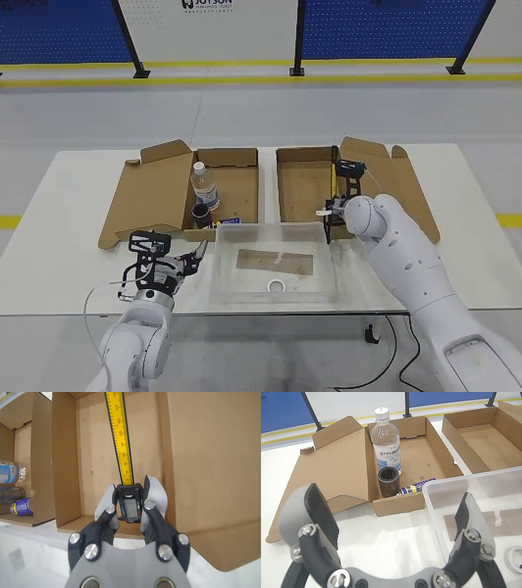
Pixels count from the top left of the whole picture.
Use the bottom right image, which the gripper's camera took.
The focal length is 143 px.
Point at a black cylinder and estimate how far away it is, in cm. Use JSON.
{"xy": [388, 481], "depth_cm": 31.6}
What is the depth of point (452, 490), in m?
0.291
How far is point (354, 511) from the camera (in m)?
0.358
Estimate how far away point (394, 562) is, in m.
0.278
